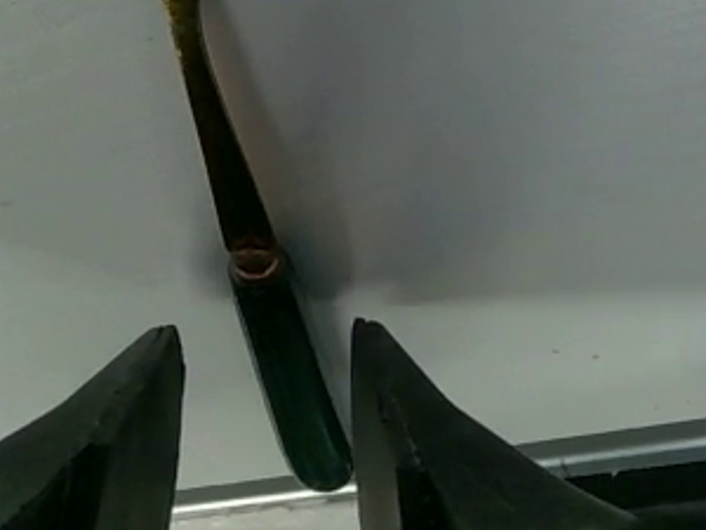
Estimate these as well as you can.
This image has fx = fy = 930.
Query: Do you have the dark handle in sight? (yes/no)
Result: Yes.
